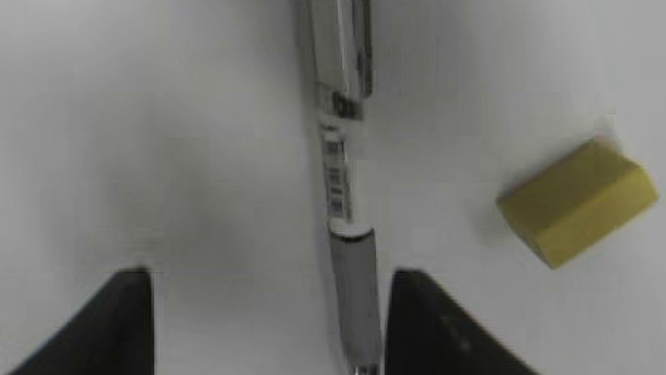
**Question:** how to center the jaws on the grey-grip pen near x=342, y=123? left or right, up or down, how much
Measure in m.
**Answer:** 0.019 m to the right, then 0.016 m up.

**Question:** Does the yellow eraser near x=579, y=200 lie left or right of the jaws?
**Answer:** Right.

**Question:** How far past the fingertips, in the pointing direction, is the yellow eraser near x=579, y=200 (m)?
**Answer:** 0.064 m.

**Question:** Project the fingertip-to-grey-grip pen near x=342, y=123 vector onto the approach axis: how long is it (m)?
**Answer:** 0.066 m.

